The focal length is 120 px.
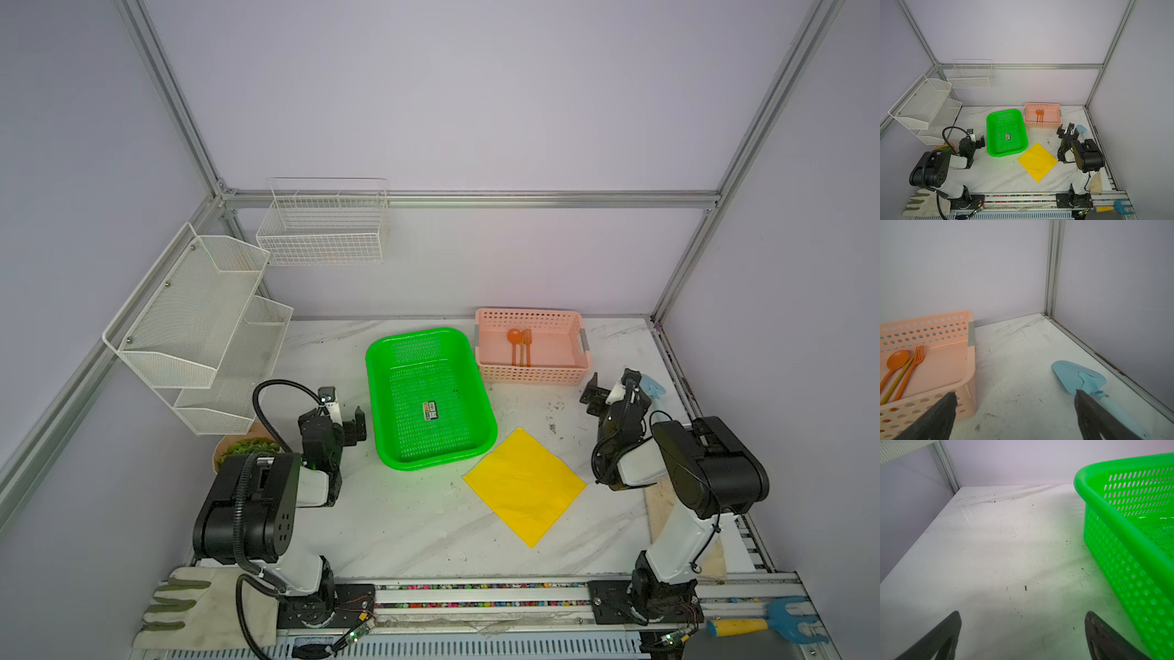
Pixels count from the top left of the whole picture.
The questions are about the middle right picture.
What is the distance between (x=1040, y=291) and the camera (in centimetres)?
47.6

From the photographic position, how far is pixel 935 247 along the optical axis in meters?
0.279

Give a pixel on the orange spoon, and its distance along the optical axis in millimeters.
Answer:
[897,361], 241 millimeters

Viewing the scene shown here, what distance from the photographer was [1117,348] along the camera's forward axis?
0.320 m

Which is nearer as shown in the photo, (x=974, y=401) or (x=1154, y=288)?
(x=974, y=401)

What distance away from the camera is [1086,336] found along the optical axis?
395 millimetres

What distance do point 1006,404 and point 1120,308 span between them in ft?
0.983

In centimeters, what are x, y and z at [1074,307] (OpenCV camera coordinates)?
(14.8, -6.9, 41.3)

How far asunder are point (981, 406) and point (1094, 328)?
1.084 feet

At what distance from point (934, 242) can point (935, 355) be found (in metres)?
0.258

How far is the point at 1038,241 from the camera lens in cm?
38.5

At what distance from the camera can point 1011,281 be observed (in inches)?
16.00

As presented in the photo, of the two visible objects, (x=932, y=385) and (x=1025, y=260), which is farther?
(x=1025, y=260)

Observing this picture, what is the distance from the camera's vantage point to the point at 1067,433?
178mm

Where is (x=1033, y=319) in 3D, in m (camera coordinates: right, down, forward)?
(0.021, -0.033, 0.428)

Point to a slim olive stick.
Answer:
(896,381)

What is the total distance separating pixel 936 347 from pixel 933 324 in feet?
0.198

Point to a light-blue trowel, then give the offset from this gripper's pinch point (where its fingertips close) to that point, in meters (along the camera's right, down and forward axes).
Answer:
[1075,376], offset (0.093, 0.025, 0.127)

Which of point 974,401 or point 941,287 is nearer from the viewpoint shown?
point 974,401

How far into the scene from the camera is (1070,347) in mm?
320
